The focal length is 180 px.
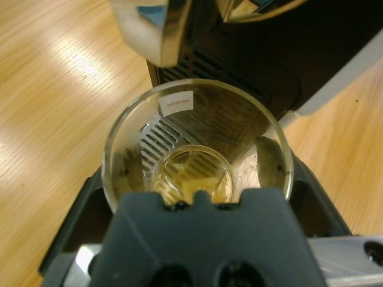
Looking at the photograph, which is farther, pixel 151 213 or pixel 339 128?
pixel 339 128

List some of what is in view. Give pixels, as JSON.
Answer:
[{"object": "clear glass cup", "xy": [180, 102]}]

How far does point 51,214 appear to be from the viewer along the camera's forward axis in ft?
0.504

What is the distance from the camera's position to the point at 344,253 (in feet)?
0.149

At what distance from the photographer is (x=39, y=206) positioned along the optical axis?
0.507 ft

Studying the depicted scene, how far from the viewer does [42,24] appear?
0.729 feet

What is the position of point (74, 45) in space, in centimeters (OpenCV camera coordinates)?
(-15.0, -13.5, 21.5)

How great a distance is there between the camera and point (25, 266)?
13.9 cm

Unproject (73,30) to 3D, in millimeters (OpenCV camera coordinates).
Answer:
(-156, -159, 223)

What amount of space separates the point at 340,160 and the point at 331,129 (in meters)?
0.038

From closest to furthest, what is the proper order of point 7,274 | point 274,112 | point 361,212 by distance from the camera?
point 274,112
point 7,274
point 361,212

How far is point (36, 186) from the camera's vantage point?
0.160m

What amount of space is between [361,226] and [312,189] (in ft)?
0.542

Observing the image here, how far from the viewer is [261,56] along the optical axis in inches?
2.55

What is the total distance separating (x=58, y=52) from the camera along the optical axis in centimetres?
20.9

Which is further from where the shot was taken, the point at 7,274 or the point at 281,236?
the point at 7,274

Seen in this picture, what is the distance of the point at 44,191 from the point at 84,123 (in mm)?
74
